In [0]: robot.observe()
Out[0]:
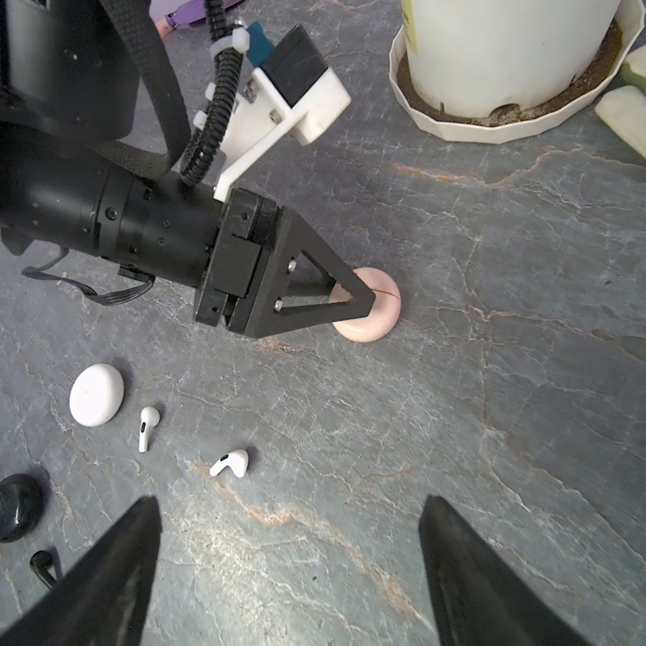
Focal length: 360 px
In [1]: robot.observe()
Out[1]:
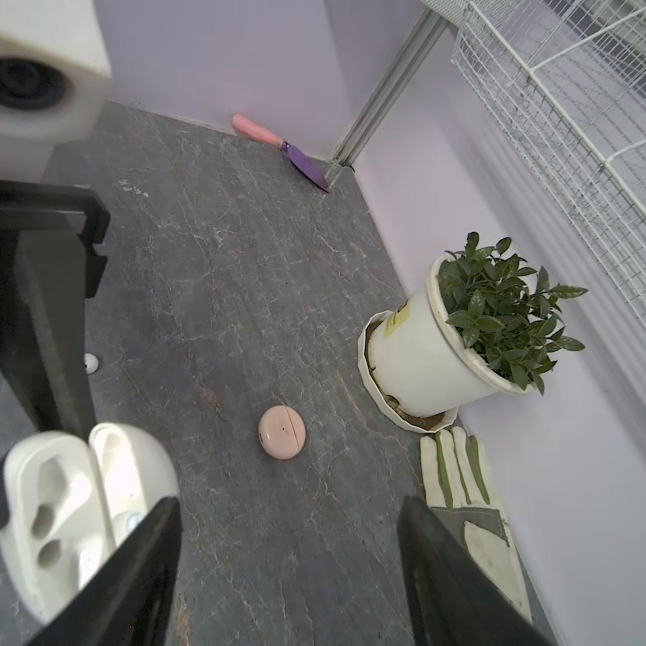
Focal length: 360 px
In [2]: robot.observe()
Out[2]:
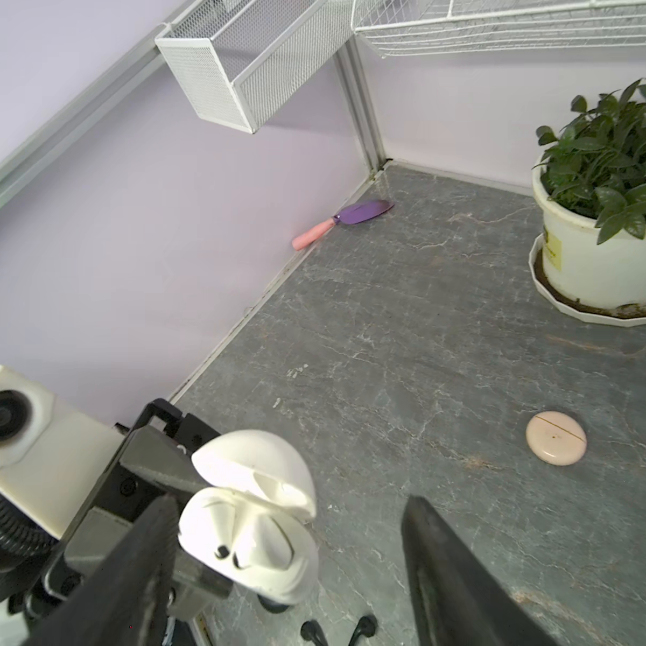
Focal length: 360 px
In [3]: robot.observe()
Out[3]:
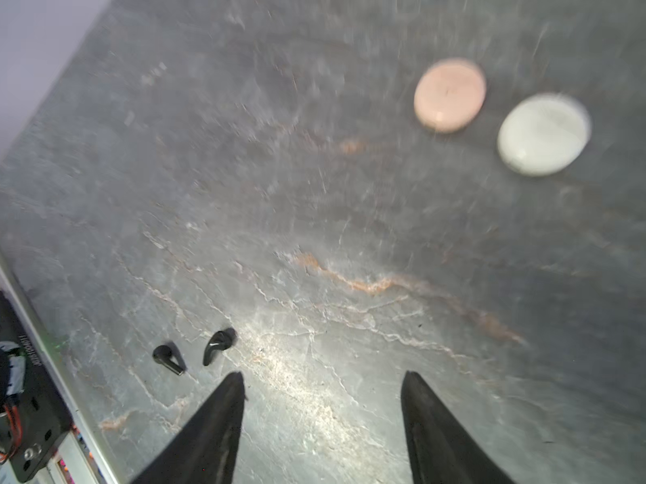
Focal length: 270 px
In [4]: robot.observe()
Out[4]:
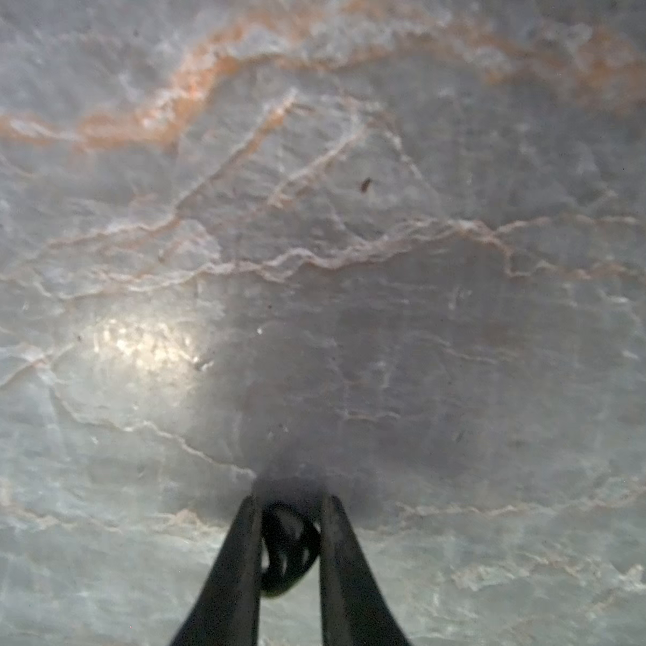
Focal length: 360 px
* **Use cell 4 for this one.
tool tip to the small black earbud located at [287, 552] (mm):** 9
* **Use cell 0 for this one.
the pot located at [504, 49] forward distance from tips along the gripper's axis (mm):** 206
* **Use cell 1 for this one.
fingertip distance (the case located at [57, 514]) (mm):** 64
